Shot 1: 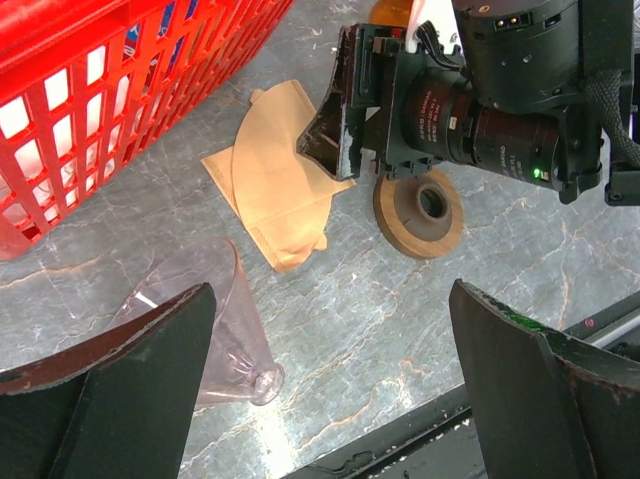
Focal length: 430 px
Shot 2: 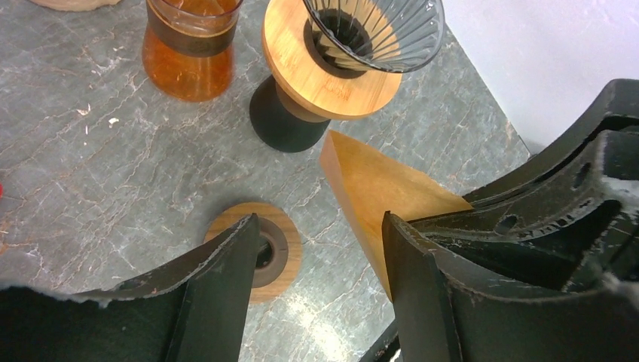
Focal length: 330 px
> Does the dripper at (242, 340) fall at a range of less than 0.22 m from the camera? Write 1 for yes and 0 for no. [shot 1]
0
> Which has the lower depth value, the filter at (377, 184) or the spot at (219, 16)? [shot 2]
The filter at (377, 184).
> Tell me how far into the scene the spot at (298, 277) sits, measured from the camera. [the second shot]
0.350 m.
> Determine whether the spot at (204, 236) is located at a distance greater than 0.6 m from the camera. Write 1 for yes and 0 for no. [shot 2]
0
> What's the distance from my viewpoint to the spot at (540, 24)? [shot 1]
0.165 m.
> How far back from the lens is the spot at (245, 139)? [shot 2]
0.357 m.
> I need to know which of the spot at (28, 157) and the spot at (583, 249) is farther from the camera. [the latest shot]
The spot at (28, 157).
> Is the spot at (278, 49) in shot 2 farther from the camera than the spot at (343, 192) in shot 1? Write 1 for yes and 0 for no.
0
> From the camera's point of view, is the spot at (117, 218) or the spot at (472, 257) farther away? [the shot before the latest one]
The spot at (472, 257).
